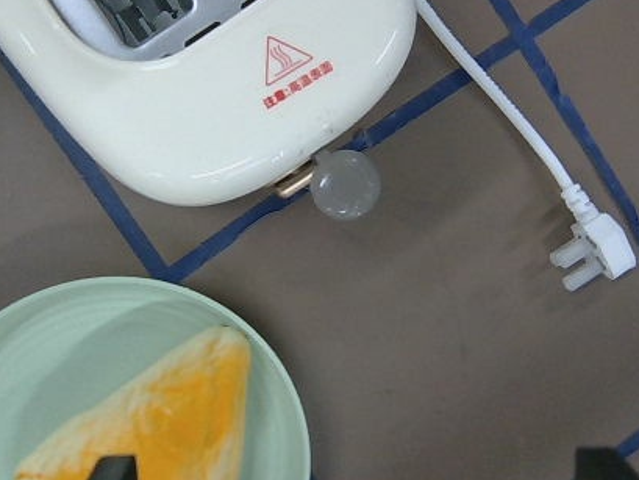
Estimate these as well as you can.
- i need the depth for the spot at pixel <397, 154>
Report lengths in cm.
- 39.8 cm
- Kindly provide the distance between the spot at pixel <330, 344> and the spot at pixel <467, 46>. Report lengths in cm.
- 18.2 cm
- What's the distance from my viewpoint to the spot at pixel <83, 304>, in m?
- 0.374 m
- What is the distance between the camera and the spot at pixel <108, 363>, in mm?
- 384 mm
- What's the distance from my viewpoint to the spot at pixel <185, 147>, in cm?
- 23.1 cm
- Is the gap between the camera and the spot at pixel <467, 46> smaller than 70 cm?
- yes
